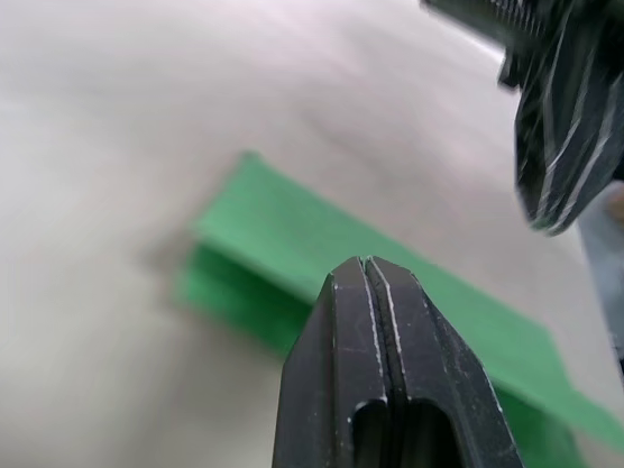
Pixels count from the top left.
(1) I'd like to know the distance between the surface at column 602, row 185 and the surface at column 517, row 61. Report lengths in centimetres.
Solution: 5.3 centimetres.
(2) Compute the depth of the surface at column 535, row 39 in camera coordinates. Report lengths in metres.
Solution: 0.139 metres.
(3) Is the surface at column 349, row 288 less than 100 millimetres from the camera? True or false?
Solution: True.
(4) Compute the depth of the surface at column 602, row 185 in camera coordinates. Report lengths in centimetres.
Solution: 12.3 centimetres.
